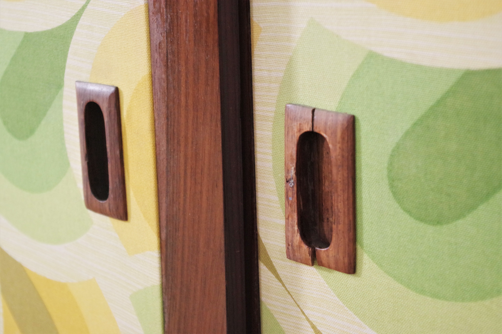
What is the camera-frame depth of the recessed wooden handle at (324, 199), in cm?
42.3
